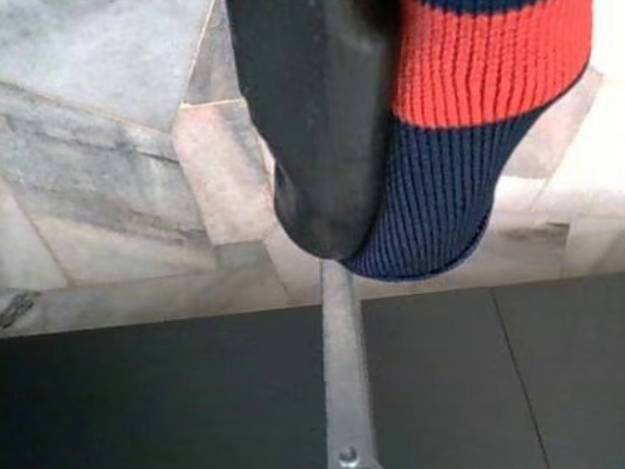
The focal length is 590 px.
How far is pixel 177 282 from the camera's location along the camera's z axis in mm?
1084

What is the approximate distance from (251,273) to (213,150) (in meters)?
0.27

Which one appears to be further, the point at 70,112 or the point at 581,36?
the point at 70,112

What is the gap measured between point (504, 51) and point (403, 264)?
3.6 cm

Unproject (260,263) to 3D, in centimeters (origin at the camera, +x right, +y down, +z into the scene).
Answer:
(-9.0, 5.3, 105.7)

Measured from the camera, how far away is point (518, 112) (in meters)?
0.07

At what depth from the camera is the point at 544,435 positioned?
0.65 m

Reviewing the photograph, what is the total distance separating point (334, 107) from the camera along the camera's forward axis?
0.243ft

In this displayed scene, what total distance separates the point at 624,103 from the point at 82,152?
2.617 ft

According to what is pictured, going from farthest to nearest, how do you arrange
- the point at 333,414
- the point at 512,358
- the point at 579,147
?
the point at 579,147 > the point at 512,358 > the point at 333,414

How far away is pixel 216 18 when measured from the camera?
76.4 centimetres

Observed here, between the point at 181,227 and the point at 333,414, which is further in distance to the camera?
the point at 181,227

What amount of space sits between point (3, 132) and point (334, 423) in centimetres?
79.9

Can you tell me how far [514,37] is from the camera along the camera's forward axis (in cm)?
6.4

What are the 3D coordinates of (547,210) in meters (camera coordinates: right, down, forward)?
(0.401, -0.042, 0.995)

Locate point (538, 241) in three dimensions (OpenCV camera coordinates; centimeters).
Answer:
(40.6, 1.2, 104.5)

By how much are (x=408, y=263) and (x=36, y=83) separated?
2.763 feet

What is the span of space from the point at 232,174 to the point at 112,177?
180 millimetres

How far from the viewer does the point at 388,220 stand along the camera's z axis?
0.262ft

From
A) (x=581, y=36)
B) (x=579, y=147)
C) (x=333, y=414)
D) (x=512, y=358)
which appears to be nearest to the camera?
(x=581, y=36)

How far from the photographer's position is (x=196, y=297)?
1112 millimetres

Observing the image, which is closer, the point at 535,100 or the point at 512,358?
the point at 535,100

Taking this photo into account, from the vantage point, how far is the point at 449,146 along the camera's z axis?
0.07m
